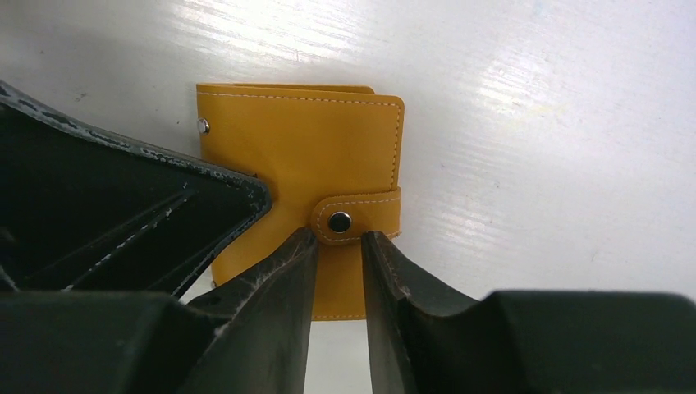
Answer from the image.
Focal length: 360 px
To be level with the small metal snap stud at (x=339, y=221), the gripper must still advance 0.008m.
